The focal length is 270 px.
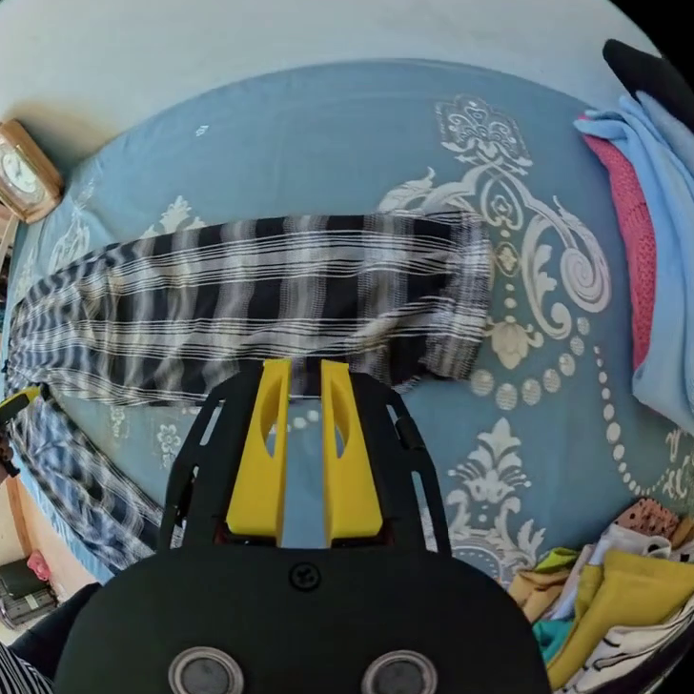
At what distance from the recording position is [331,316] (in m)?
0.257

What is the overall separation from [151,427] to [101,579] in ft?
1.443

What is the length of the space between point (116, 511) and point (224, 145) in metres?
0.607

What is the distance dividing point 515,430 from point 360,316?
18.2 centimetres

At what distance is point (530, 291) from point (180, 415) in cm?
41.1

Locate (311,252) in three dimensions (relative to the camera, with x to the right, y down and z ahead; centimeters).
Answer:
(-3.4, -9.7, 26.6)

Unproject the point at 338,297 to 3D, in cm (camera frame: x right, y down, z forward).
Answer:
(-0.7, -4.7, 25.7)

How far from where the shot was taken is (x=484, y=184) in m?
0.255

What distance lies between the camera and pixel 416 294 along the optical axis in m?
0.242

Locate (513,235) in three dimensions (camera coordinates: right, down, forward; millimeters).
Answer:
(176, -117, 245)

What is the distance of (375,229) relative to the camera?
0.837 ft

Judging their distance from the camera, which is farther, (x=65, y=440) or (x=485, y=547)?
(x=65, y=440)

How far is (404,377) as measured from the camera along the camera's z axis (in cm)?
24.1

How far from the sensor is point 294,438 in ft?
0.830

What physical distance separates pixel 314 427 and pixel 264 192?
0.281 meters

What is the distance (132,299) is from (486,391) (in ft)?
1.510

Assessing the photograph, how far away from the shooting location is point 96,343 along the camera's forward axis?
0.319 m

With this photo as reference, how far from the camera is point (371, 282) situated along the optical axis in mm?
253

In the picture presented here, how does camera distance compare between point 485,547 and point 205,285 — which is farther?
point 205,285

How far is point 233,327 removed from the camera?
10.69 inches
